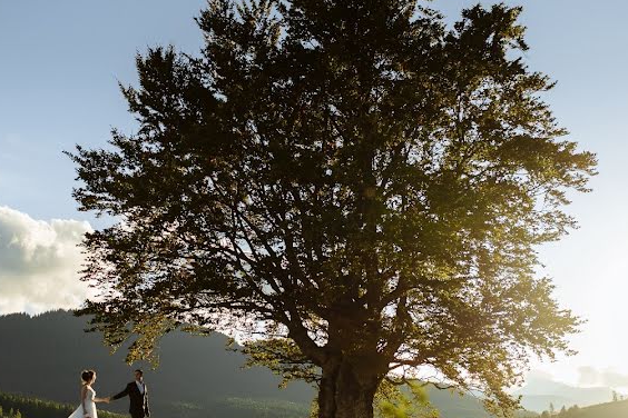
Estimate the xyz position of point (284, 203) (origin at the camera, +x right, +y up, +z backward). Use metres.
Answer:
(-1.08, 0.20, -24.59)

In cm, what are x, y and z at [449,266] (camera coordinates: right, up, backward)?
(456, -192, -2269)

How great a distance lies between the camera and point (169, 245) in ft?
83.8

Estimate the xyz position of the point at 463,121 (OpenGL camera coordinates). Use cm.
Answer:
(541, 317, -2417)

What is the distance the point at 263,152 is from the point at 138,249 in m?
5.92

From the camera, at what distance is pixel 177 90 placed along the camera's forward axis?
25.8m

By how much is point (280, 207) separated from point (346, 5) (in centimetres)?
807

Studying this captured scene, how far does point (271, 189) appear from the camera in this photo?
25.0 m

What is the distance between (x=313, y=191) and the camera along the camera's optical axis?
24680 mm

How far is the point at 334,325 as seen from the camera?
2602 centimetres

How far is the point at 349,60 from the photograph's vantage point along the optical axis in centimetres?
2447

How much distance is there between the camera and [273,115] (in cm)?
2454

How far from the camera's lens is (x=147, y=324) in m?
27.8

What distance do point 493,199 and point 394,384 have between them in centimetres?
1158

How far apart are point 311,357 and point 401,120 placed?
1086cm

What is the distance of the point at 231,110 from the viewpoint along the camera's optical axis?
2391 centimetres

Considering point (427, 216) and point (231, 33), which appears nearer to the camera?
point (427, 216)

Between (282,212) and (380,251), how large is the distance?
505 centimetres

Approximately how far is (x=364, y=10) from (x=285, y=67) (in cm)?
369

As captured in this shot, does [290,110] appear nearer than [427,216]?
No

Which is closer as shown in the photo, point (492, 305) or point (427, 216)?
point (427, 216)
